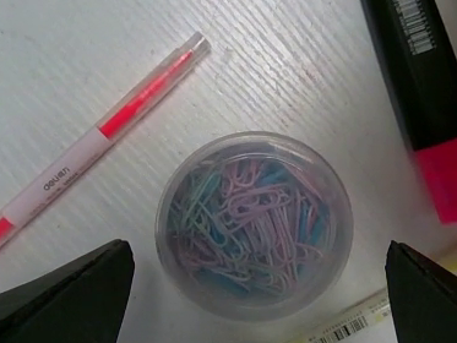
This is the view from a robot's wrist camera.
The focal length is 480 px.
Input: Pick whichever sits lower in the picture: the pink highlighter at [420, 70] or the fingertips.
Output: the fingertips
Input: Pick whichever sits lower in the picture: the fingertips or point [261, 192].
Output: the fingertips
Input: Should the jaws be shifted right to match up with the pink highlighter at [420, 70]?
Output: yes
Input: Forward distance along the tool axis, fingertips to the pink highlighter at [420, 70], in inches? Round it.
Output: 3 in
